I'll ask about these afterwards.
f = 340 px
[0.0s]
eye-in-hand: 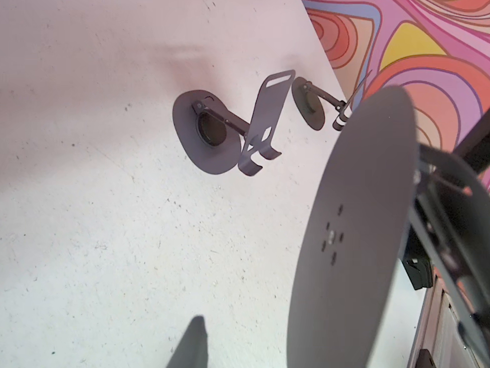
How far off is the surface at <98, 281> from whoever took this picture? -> 0.218 metres
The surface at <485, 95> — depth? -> 0.556 metres
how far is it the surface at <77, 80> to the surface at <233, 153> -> 0.158 metres
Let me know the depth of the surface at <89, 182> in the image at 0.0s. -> 0.230 metres
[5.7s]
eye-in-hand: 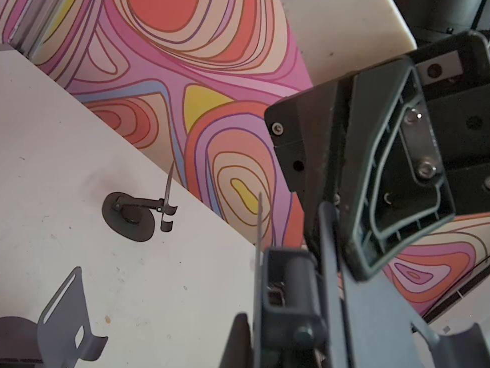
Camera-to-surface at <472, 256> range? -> 0.729 metres
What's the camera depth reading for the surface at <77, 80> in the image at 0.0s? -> 0.244 metres
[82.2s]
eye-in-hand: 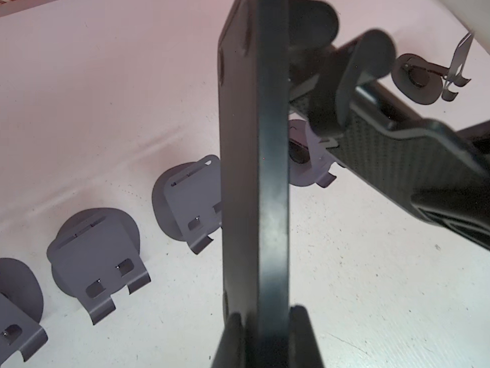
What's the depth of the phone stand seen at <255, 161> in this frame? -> 0.076 metres
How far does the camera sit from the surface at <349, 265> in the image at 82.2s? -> 0.396 metres
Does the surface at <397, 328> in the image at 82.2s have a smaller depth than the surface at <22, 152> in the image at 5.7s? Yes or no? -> yes
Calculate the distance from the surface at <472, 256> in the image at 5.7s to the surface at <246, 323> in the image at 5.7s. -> 0.809 metres
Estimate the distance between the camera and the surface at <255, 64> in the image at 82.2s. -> 0.072 metres
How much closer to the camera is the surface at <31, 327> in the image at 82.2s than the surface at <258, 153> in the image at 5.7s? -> 0.379 metres
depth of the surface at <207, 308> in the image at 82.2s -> 0.358 metres
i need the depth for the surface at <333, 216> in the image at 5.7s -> 0.110 metres
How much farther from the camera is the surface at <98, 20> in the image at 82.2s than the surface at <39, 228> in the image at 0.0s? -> 0.236 metres
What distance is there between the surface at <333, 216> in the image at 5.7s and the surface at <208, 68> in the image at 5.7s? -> 0.573 metres
